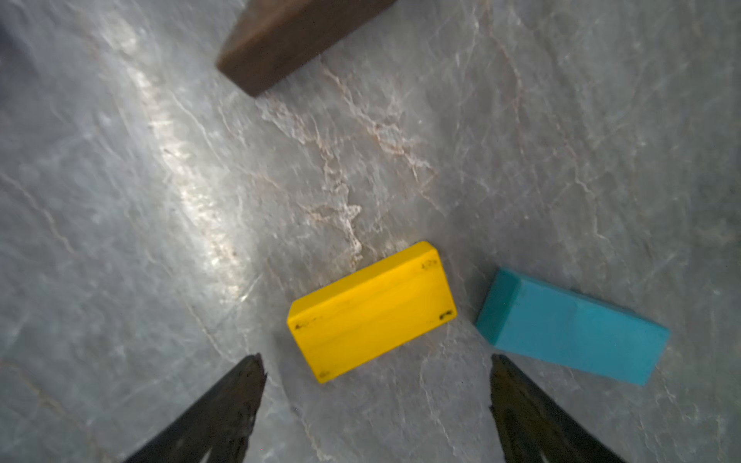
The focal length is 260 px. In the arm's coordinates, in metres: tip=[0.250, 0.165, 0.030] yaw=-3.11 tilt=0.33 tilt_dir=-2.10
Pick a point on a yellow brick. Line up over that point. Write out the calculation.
Yellow brick: at (370, 312)
Where the gripper would land: (369, 365)
Offset right in the image: about 0.000 m
Offset up in the image: about 0.020 m
Image right, in the arm's axes = (cos(yaw), sin(yaw)) = (cos(-3.11), sin(-3.11)) = (-1.000, -0.032)
Image up, in the arm's axes = (-sin(yaw), cos(yaw)) = (0.032, -1.000)
Move = offset right * image right + offset up * image up = 0.000 * (-1.000, -0.032) + 0.020 * (0.032, -1.000) = (0.001, -0.020) m
New position = tip + move = (0.250, 0.165) + (0.001, -0.020) = (0.251, 0.145) m
Length of the move = sqrt(0.001^2 + (-0.020)^2) = 0.02002 m
Lined up before the move (within 0.02 m)? 0.02002 >= 0.02, so no
